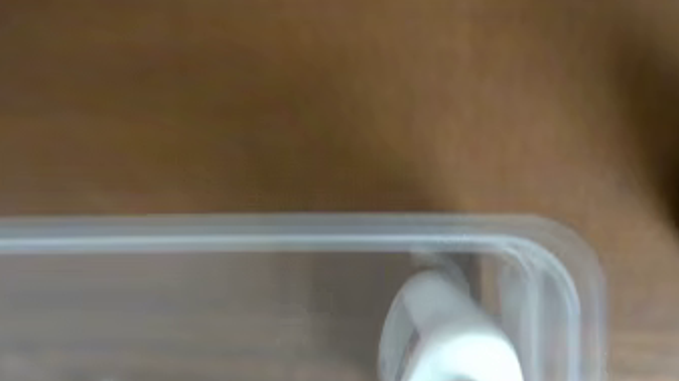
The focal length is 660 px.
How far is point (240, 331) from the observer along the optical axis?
0.836ft

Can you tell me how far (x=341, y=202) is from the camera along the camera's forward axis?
251 millimetres

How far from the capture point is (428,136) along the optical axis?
249 millimetres

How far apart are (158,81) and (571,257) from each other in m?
0.170

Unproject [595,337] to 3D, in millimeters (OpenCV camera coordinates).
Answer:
(101, 58, 245)

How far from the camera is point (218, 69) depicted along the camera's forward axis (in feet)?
0.835

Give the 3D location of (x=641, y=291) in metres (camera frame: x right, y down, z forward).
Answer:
(0.119, 0.039, 0.244)

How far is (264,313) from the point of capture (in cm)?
25.4

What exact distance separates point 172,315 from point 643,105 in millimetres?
198

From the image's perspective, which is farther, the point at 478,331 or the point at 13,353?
the point at 13,353

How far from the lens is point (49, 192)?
0.850 feet

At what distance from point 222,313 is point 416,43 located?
0.415 ft

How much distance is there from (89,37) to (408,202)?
0.133 meters

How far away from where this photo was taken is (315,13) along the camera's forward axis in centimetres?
25.2

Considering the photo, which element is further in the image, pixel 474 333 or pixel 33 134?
pixel 33 134

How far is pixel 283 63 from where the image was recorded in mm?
253

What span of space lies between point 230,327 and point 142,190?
0.062m

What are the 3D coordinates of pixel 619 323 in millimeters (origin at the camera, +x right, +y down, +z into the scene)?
(110, 52, 245)

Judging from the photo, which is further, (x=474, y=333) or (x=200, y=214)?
(x=200, y=214)

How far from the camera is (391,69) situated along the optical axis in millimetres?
250
